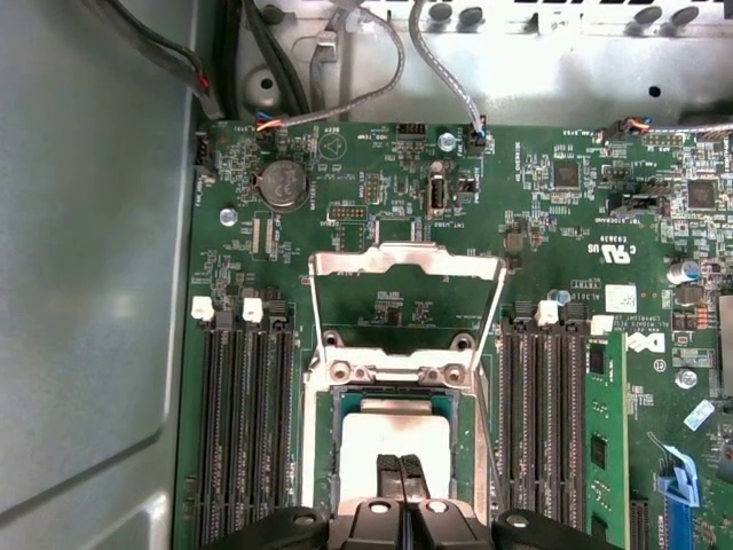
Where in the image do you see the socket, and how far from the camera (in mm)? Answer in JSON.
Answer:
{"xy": [389, 399], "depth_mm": 184}

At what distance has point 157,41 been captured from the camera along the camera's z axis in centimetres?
14.7

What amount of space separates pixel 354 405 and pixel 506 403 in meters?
0.06

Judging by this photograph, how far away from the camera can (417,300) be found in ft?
0.63

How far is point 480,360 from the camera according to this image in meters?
0.19

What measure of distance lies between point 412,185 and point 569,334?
0.292 ft

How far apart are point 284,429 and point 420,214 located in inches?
4.21

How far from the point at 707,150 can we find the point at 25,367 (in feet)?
0.85

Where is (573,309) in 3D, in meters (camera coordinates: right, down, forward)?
(0.080, 0.011, 0.175)

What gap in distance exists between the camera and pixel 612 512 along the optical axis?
16.0 centimetres

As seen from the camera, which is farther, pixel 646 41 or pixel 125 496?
pixel 646 41

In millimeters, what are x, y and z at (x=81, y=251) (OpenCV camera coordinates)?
(-82, -8, 130)

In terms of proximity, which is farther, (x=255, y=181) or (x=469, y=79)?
(x=469, y=79)

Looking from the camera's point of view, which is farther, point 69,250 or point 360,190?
point 360,190

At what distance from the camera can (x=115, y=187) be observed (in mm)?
146

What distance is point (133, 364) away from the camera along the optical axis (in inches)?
6.27

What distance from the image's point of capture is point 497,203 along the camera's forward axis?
0.20 m

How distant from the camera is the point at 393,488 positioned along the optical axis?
125mm

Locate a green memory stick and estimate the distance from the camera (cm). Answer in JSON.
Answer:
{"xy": [598, 434], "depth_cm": 17.0}

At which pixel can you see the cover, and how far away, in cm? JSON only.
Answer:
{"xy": [345, 264], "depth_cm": 14.0}

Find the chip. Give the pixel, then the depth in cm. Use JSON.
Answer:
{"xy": [394, 434], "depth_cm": 17.9}

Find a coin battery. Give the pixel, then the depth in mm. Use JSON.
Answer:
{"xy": [283, 181], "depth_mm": 192}
